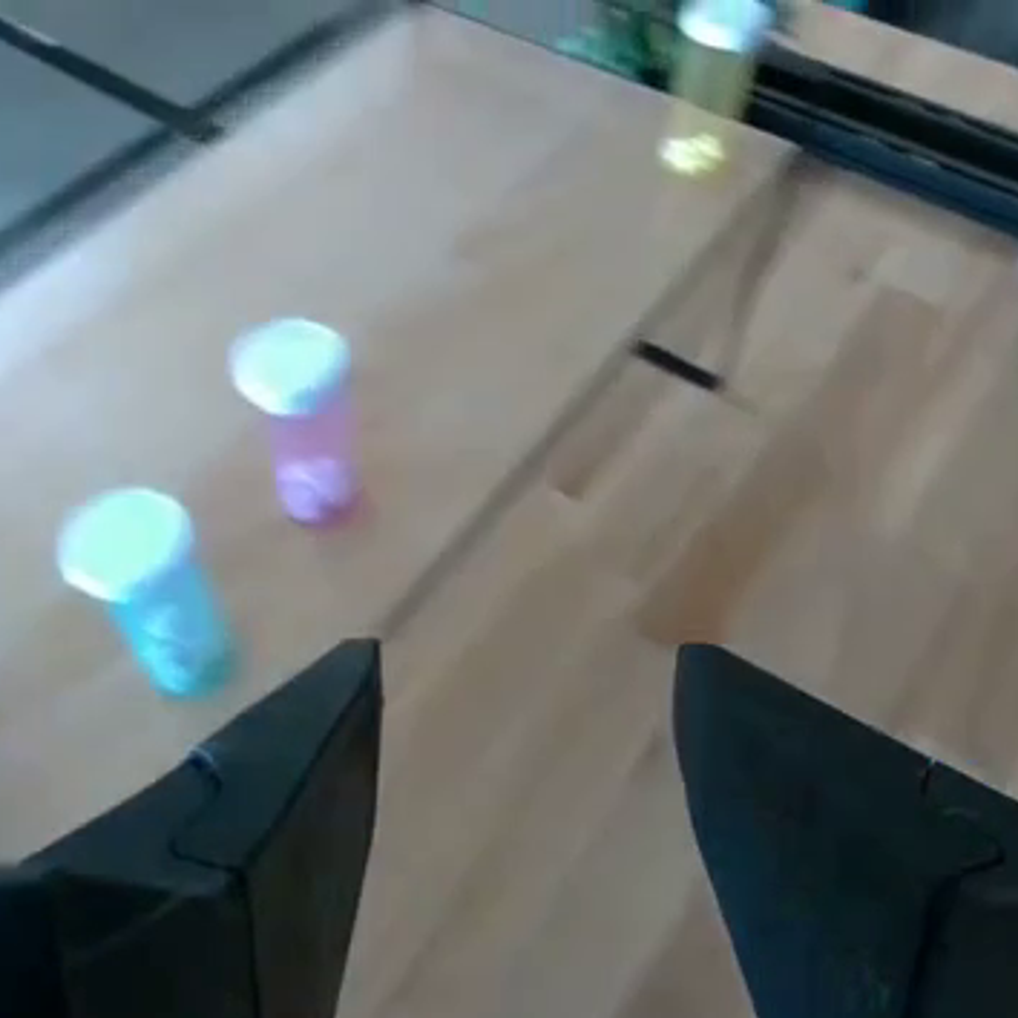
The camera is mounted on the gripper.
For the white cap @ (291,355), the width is 3 centimeters.
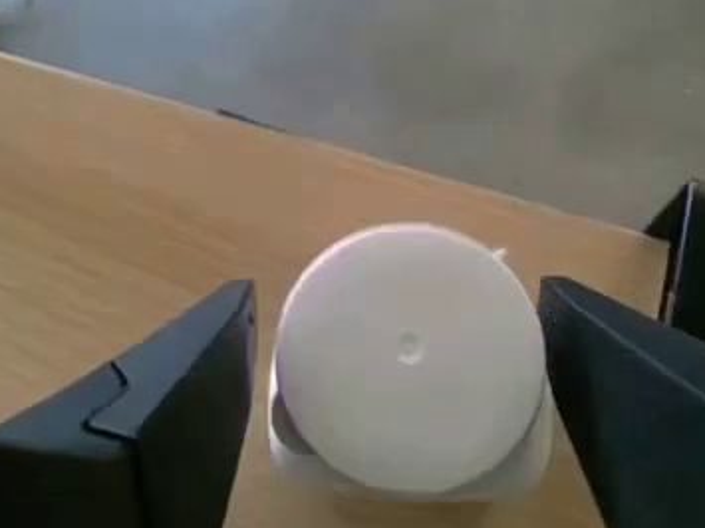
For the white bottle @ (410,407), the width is 4 centimeters.
